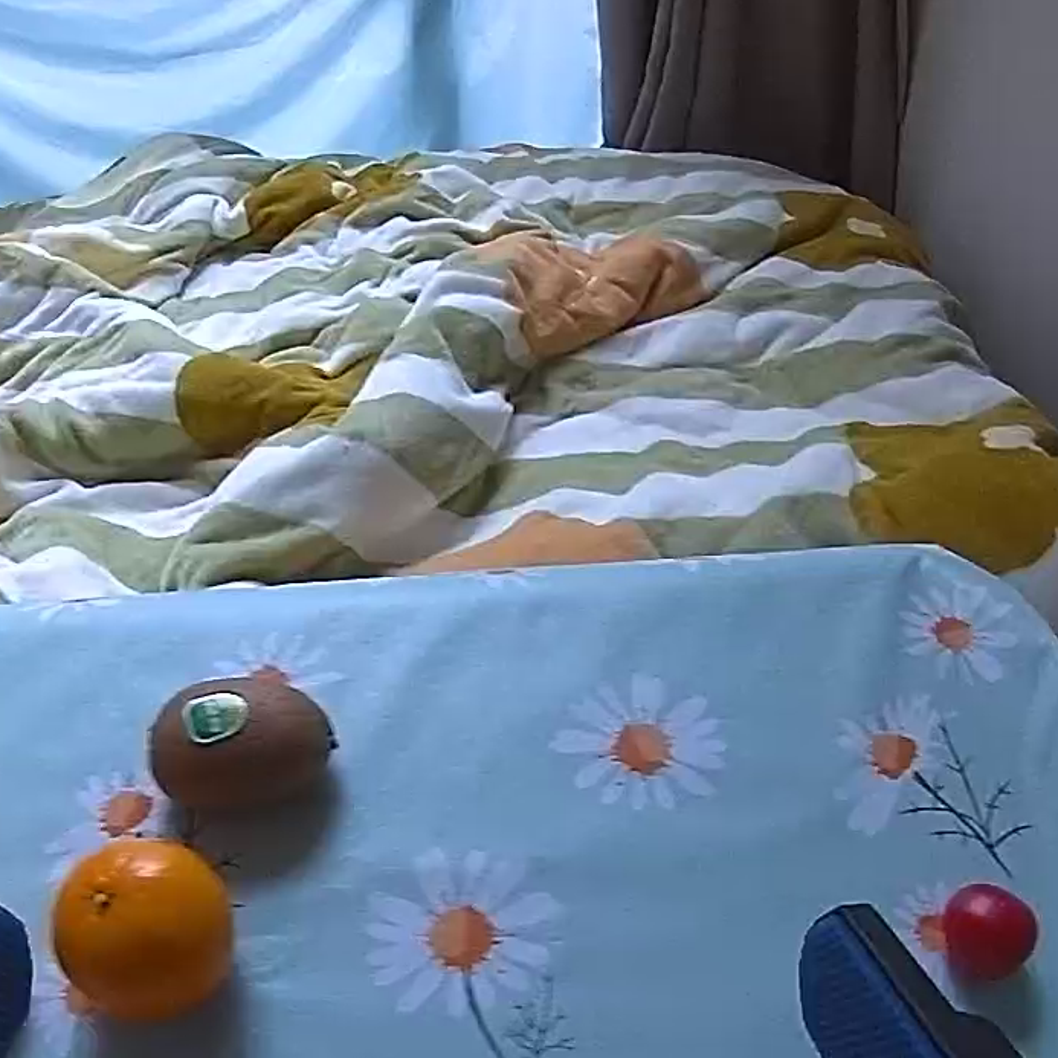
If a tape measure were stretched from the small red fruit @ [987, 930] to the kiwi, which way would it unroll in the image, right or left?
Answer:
left
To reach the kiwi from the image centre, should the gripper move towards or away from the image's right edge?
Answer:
away from
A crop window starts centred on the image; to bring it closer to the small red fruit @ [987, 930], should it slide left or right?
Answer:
right
